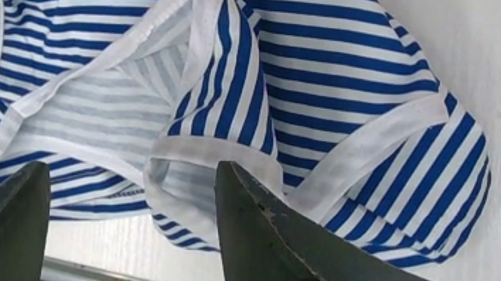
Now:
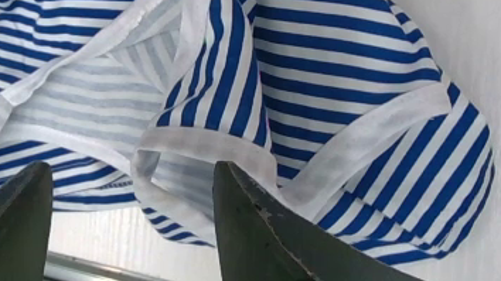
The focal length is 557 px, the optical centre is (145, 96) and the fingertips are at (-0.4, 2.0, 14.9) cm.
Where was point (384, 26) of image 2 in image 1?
[383, 39]
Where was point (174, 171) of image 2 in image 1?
[182, 180]
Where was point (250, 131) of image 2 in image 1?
[257, 140]
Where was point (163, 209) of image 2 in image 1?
[173, 215]
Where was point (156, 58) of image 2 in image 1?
[164, 71]
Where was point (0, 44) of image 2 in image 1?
[11, 57]
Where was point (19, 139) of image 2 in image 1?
[29, 149]
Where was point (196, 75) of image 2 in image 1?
[204, 86]
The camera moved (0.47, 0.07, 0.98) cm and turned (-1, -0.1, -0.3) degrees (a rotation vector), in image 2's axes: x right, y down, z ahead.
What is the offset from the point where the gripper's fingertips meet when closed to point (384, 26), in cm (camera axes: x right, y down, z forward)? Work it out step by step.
Same point in image 1: (383, 39)
Lens distortion: small
With the camera's turn undone = (383, 39) rotated by (1, 0.1, 0.3) degrees = (385, 30)
Shift in y = 30 - 26 = 4 px, too small to triangulate
Depth ~ 22.2 cm
Right of the camera = (x - centre x) * depth / focal length = (384 - 145) * 22.2 / 557 = 9.5 cm
Down from the camera = (y - centre y) * depth / focal length = (26 - 96) * 22.2 / 557 = -2.8 cm
From the fingertips = (right, down, depth) - fingertips = (9.5, -2.8, 22.2) - (-0.4, 2.0, 14.9) = (9.9, -4.8, 7.3) cm
Would the fingertips close on that exact spot? no
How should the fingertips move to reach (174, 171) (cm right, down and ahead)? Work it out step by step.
Same point in image 1: (182, 180)
Lens distortion: small
With the camera's turn undone = (182, 180) rotated by (1, 0.1, 0.3) degrees = (182, 170)
Shift in x = 182 - 174 = 8 px, too small to triangulate
Depth ~ 22.0 cm
Right of the camera = (x - centre x) * depth / focal length = (174 - 145) * 22.0 / 557 = 1.1 cm
Down from the camera = (y - centre y) * depth / focal length = (171 - 96) * 22.0 / 557 = 3.0 cm
From the fingertips = (right, down, depth) - fingertips = (1.1, 3.0, 22.0) - (-0.4, 2.0, 14.9) = (1.5, 1.0, 7.1) cm
Would the fingertips close on that exact spot? no
